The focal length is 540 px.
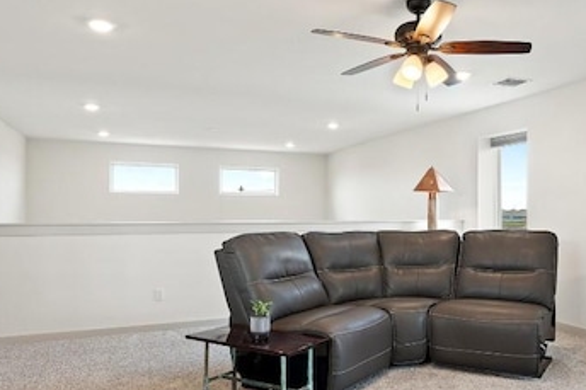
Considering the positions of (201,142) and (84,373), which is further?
(201,142)

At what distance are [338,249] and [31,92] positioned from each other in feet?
12.2

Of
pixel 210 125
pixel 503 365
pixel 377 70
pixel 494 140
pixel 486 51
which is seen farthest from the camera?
pixel 210 125

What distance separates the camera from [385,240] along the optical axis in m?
4.69

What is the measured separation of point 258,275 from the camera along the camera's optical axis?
3.73 metres

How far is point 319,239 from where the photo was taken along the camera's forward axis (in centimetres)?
442

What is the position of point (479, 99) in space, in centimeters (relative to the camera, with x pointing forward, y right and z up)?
(562, 201, 103)

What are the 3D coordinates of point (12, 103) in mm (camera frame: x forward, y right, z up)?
(6612, -3016, 1004)

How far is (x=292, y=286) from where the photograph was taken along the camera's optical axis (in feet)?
12.8

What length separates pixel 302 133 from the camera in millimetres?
8366

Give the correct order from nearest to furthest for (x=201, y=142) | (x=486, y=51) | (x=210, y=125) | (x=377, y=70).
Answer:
(x=486, y=51) < (x=377, y=70) < (x=210, y=125) < (x=201, y=142)

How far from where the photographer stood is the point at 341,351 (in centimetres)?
329

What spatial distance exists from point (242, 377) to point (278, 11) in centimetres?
233

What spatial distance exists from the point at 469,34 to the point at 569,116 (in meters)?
1.91

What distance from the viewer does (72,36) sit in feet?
13.6

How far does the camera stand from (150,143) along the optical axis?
9746 mm

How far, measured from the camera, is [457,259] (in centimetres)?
449

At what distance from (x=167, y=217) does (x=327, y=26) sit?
6976 mm

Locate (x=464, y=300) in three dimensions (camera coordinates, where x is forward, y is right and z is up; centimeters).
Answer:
(407, 135, -83)

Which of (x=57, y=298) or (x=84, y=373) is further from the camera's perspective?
(x=57, y=298)

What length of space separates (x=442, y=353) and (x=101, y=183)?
24.1 ft

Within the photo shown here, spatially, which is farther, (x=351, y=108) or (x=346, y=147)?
(x=346, y=147)

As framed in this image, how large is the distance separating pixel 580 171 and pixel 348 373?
120 inches
